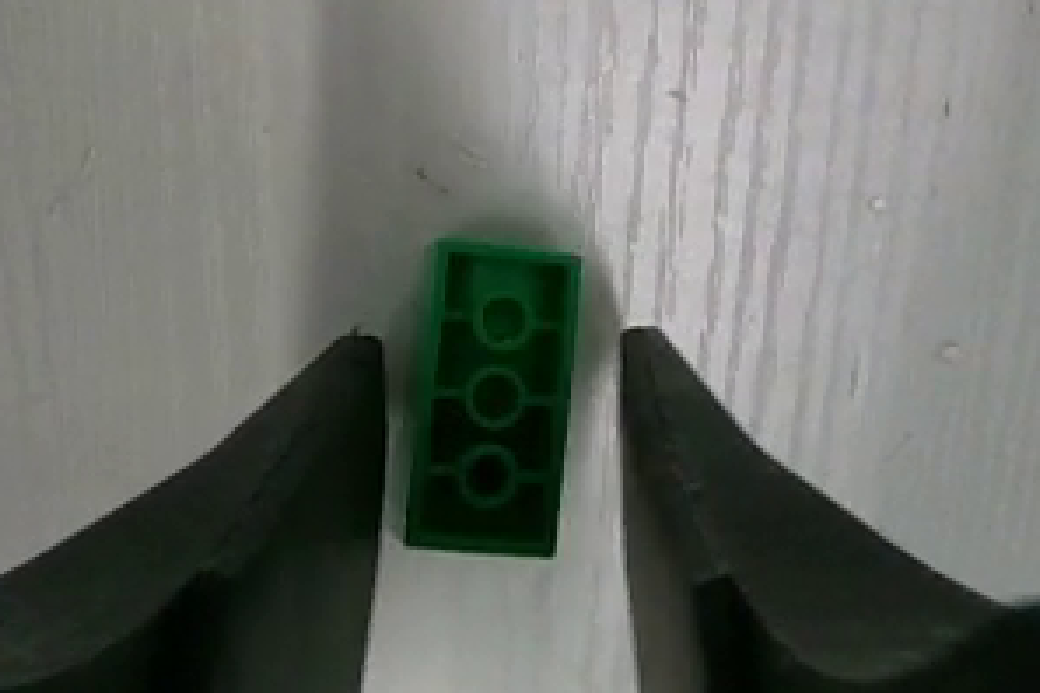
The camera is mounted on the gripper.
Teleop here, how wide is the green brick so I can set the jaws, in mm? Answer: 16 millimeters
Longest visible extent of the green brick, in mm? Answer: 34 millimeters
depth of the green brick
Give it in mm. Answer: 151 millimeters
